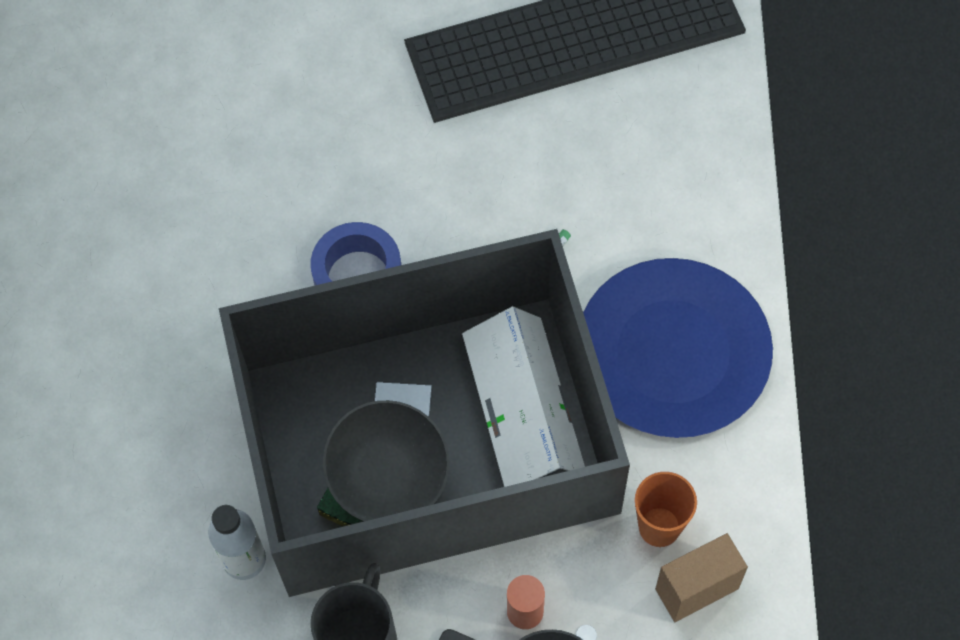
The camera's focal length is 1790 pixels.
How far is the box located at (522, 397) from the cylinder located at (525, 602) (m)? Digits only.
0.24

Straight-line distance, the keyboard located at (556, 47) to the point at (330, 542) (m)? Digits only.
0.78

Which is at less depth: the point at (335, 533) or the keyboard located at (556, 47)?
point at (335, 533)

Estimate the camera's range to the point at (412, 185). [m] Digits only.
2.30

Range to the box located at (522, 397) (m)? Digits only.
2.08

